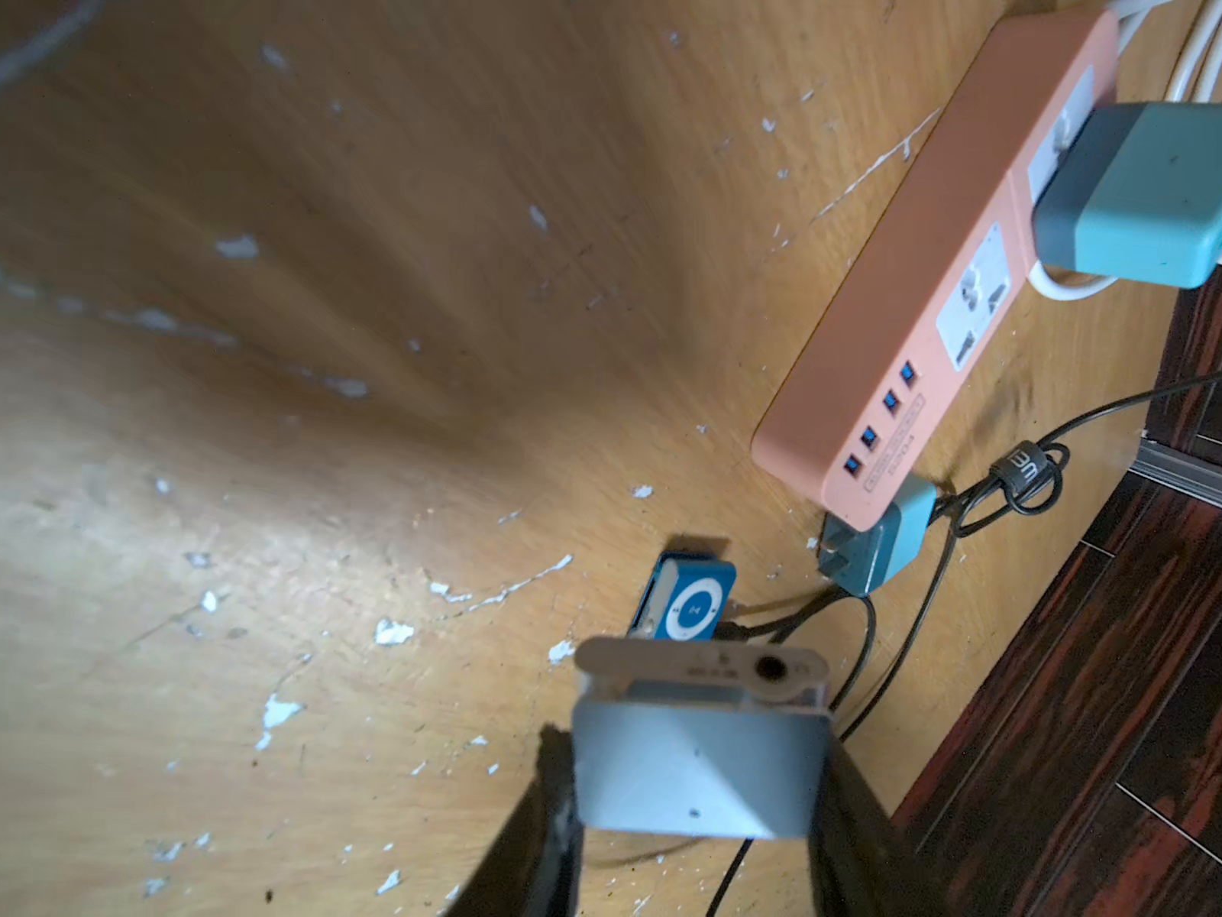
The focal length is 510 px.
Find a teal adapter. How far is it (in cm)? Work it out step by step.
Location: (864, 558)
Endpoints: (819, 568), (931, 514)
Apparent size = sqrt((931 - 819)^2 + (568 - 514)^2) = 124 px
Actual size ≈ 5.3 cm
Distance = focal length * actual size / apparent size = 510 * 5.3 / 124 = 21.8 cm
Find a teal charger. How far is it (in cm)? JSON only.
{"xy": [1149, 199], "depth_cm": 14.6}
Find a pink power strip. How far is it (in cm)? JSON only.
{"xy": [940, 269], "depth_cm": 15.0}
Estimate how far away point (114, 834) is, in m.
0.102
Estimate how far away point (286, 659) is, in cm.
10.9
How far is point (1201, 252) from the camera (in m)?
0.139
